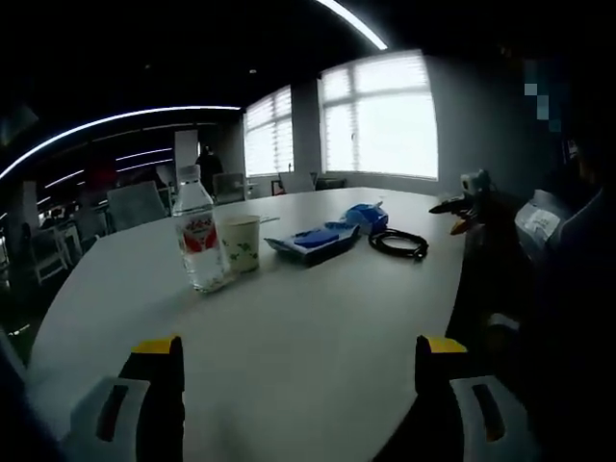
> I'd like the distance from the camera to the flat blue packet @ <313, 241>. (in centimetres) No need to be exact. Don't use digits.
Forty-one centimetres
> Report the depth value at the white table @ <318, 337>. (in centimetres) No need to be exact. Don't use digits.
Nineteen centimetres
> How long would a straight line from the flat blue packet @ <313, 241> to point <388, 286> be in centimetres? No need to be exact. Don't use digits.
Eighteen centimetres
